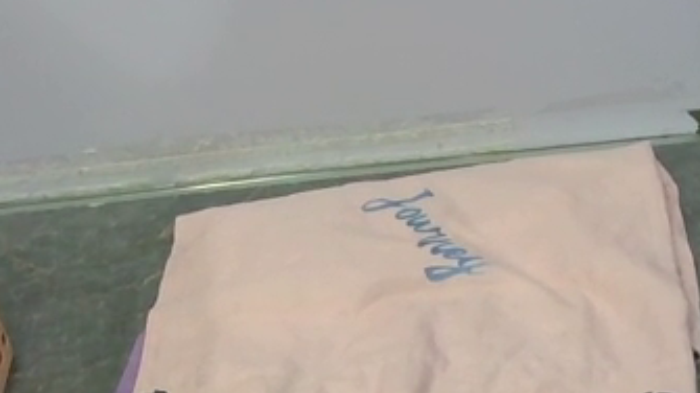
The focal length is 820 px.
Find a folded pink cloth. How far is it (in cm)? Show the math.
Location: (423, 299)
Edge pixels: (140, 343), (696, 276)
Size in the image = √((696 − 140)² + (343 − 276)²) = 560 px
Real size ≈ 42.0 cm
Distance from the camera = focal length × real size / size in the image = 820 × 42.0 / 560 = 61.5 cm
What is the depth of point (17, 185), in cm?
80.5
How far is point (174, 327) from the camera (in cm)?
62.6
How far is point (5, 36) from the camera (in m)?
0.723
